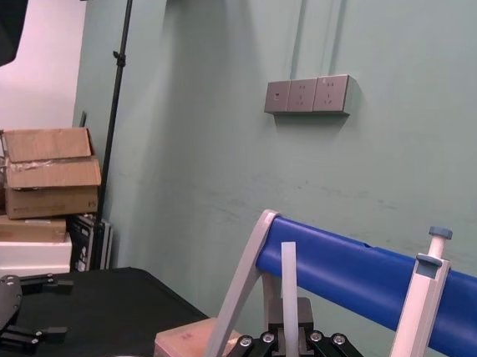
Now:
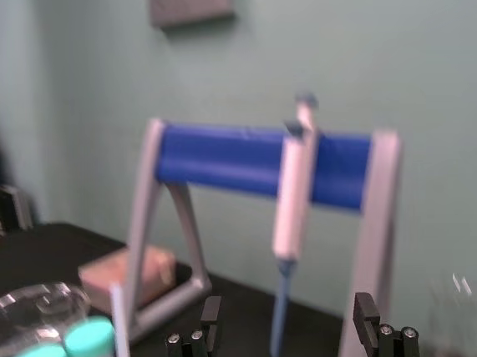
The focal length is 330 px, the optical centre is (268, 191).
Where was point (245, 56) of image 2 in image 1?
[347, 151]
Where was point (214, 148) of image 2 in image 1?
[324, 254]
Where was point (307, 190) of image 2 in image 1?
[429, 334]
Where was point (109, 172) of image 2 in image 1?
[191, 229]
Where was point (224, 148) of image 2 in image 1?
[335, 257]
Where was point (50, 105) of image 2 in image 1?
[158, 159]
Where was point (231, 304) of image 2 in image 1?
out of view
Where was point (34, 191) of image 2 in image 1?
[121, 229]
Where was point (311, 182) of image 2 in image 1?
[433, 322]
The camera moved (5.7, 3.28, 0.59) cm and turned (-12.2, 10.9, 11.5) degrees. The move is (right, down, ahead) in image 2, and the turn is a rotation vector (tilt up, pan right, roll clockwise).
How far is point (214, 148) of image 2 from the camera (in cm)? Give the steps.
In image 1: (324, 254)
Lens distortion: small
Corrected for the turn = (324, 254) rotated by (12.2, -10.9, -11.5) degrees = (265, 177)
Disparity in x = 265 - 214 = 51 px
Pixels from centre = 265 - 268 = -3 px
Depth = (focal length * move right - pixels from centre * move ahead) / disparity = (330 * 5.7 - (-3) * 0.59) / 51 = (1881 - (-1.77)) / 51 = 1882.77 / 51 = 36.9 cm
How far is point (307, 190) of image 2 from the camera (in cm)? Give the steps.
In image 1: (429, 334)
Lens distortion: small
Corrected for the turn = (429, 334) rotated by (12.2, -10.9, -11.5) degrees = (366, 226)
Disparity in x = 366 - 307 = 59 px
Pixels from centre = 366 - 268 = 98 px
Depth = (focal length * move right - pixels from centre * move ahead) / disparity = (330 * 5.7 - 98 * 0.59) / 59 = (1881 - 57.82) / 59 = 1823.18 / 59 = 30.9 cm
